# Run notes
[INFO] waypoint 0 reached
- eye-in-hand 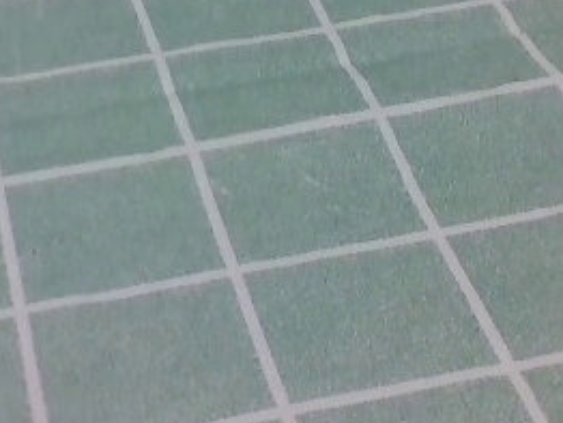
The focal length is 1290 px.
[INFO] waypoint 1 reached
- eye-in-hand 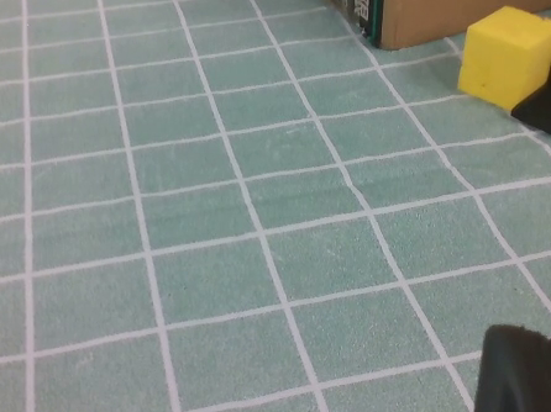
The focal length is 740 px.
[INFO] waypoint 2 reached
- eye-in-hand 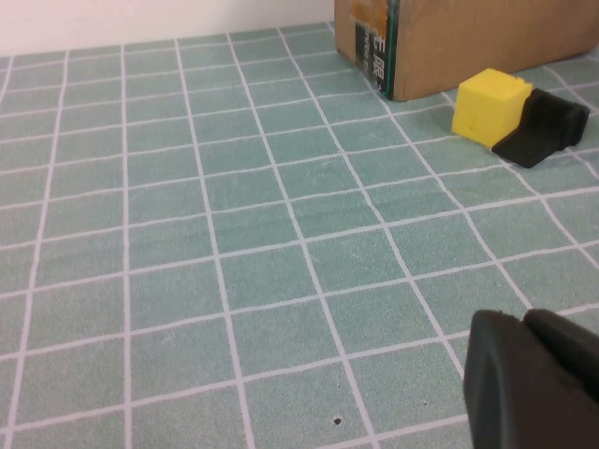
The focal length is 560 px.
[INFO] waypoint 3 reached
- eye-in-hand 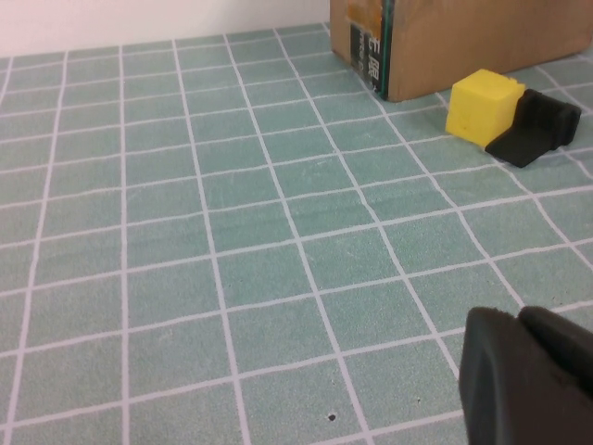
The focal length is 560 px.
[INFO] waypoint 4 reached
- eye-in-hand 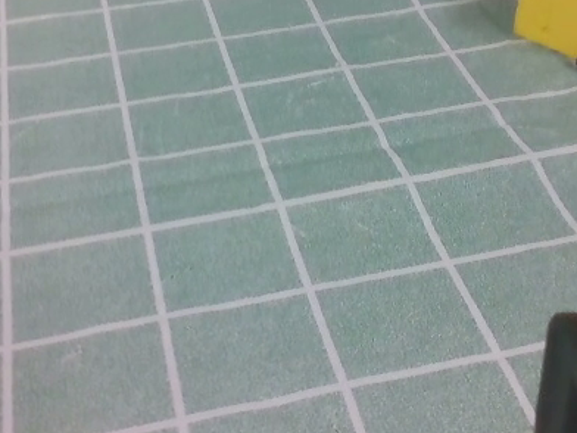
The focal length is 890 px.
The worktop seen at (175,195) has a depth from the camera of 34.0 cm.
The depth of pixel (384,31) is 42.4 cm.
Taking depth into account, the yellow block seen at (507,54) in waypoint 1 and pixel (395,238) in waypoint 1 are 12.9 cm apart.
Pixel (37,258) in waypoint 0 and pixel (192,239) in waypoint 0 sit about 3.7 cm from each other.
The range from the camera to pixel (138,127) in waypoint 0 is 33.8 cm.
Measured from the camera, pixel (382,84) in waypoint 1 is 42.6 cm away.
